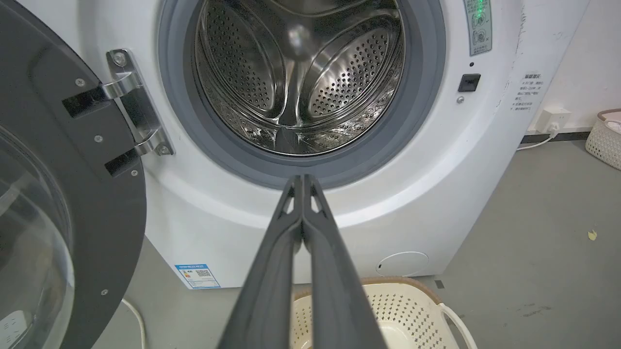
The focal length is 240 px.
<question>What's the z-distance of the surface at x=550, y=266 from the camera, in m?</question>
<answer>~0.572 m</answer>
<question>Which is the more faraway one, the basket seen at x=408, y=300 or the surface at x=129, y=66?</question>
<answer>the basket seen at x=408, y=300</answer>
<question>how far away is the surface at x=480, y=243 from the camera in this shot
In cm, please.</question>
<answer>~64.1 cm</answer>
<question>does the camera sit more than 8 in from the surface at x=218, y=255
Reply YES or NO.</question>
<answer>YES</answer>
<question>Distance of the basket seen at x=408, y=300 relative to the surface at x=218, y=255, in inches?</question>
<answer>~15.0 in</answer>
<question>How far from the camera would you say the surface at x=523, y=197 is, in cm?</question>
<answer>~75.1 cm</answer>
